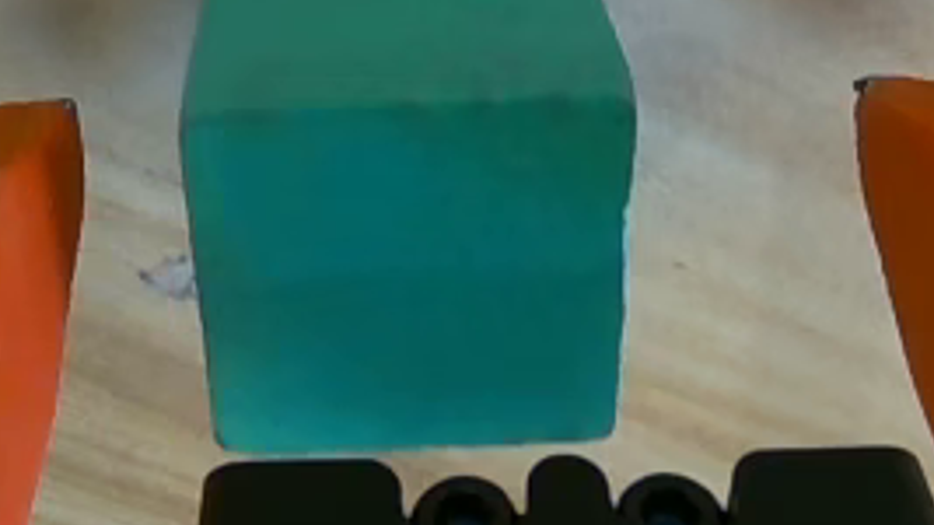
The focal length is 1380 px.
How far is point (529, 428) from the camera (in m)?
0.137
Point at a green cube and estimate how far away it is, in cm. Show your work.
Position in the image: (411, 225)
Opposite edges: (185, 201), (629, 179)
Size in the image = √((629 − 185)² + (201 − 179)²) = 445 px
True size ≈ 4.0 cm
Distance = focal length × true size / size in the image = 1380 × 4.0 / 445 = 12.4 cm
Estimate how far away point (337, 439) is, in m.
0.136
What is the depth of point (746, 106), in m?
0.168
